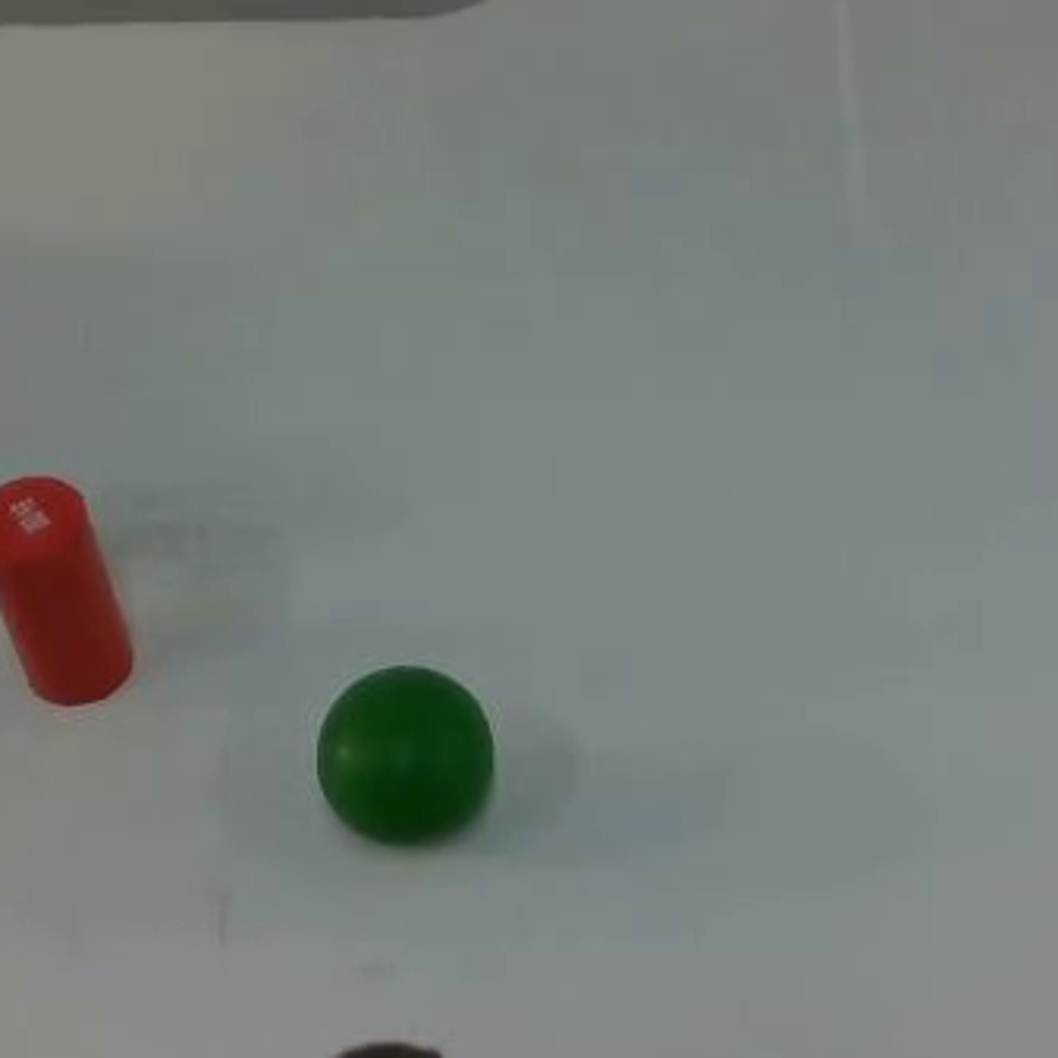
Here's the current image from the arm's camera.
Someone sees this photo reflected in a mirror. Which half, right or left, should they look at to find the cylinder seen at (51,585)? Right
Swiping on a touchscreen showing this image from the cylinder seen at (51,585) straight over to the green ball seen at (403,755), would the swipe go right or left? Right
